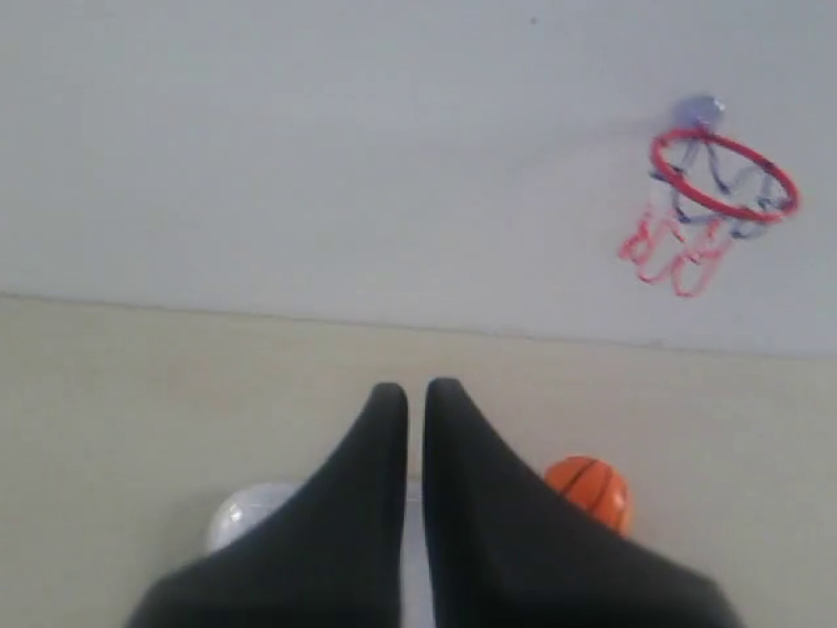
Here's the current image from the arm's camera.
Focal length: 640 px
How far does the arm still need to advance before the fingertips are even with the ball located at <591, 487>? Measure in centimeters. Just the number. 23.5
I need to line up with the ball located at <591, 487>. How far sideways? Measure in centimeters. right: 10.8
Based on the hand-eye camera, up or down to aim at the ball located at <591, 487>? down
